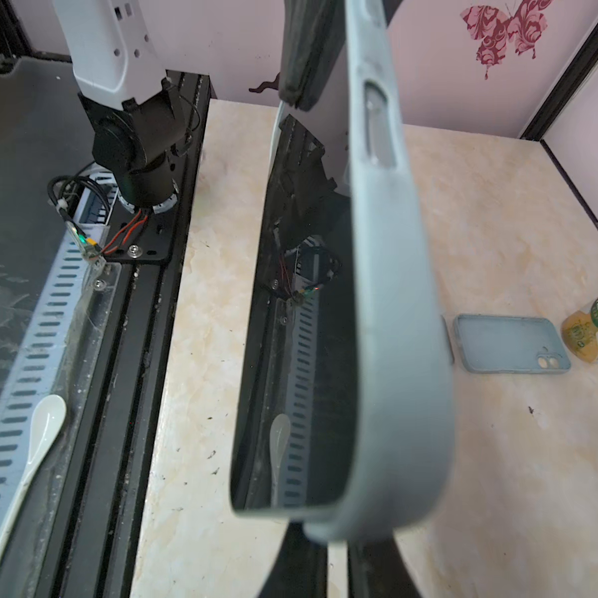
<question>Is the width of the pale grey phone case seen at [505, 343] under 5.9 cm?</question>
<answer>No</answer>
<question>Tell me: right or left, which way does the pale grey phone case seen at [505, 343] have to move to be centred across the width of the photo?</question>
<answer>Left</answer>
